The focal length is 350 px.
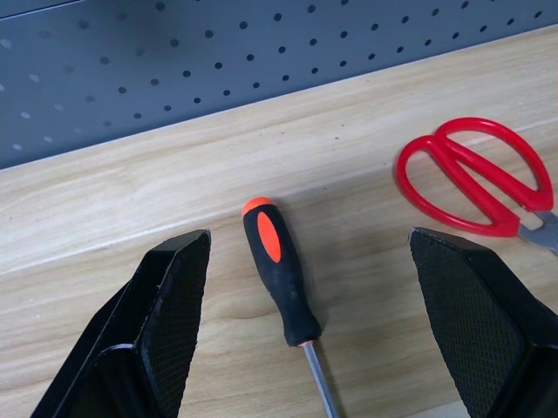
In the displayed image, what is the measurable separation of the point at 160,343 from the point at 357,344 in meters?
0.135

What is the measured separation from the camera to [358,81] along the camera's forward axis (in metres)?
0.280

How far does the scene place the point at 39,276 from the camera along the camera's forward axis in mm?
221

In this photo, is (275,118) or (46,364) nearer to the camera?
(46,364)

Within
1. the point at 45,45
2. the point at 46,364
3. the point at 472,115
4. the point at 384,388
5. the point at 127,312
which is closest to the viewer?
the point at 127,312

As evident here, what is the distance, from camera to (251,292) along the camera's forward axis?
20.0cm

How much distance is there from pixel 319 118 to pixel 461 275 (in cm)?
20.7

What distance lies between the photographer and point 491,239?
0.201m

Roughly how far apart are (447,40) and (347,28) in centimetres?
9.2

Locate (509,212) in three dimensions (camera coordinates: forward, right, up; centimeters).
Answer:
(19.8, 13.4, -0.1)

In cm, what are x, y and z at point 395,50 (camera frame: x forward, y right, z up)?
(27.7, 9.4, 13.0)

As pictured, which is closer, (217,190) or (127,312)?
(127,312)

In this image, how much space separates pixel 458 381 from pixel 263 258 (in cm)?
11.9

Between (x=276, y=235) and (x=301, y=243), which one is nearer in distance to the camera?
(x=276, y=235)

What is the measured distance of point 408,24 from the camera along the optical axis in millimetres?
260

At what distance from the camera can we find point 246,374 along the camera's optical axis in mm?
176

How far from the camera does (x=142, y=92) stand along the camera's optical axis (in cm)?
25.9

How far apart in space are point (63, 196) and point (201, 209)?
111mm

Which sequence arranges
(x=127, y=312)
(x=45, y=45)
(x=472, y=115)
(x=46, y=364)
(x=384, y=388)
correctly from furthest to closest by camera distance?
(x=472, y=115), (x=45, y=45), (x=46, y=364), (x=384, y=388), (x=127, y=312)

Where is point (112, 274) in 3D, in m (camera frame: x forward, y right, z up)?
(0.216, -0.105, -0.041)

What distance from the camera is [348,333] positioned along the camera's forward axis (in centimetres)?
18.1

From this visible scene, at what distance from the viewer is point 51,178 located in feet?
0.868

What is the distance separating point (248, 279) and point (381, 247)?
8.2 cm
